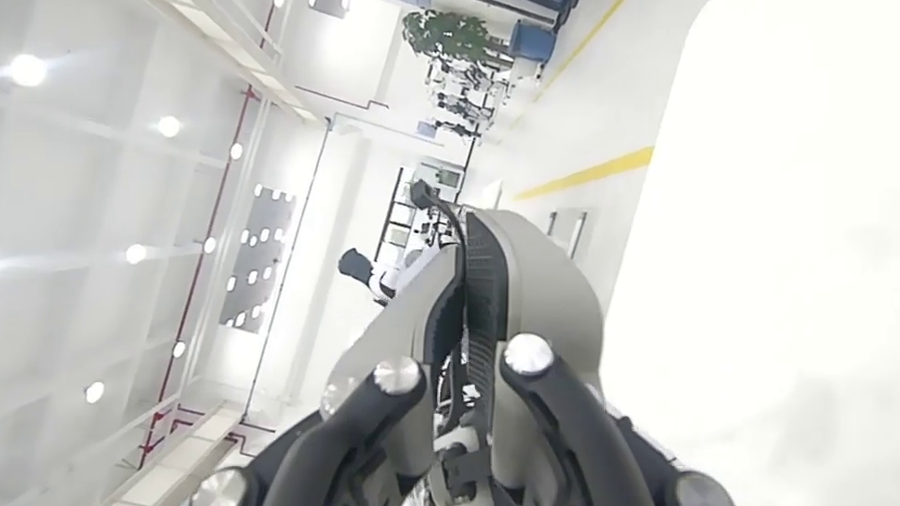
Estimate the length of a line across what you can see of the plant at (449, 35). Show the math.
Actual size ≈ 95.5 cm
Edges: (404, 31), (490, 39)
Apparent size = √((490 - 404)² + (39 - 31)²) = 86 px
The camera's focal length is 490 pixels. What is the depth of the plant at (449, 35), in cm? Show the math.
Distance = focal length × actual size / apparent size = 490 × 95.5 / 86 = 544.1 cm
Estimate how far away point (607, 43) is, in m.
3.501
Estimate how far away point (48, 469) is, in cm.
521.0
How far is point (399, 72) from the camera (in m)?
6.930
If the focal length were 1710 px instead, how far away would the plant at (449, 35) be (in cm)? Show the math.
Distance = focal length × actual size / apparent size = 1710 × 95.5 / 86 = 1898.9 cm
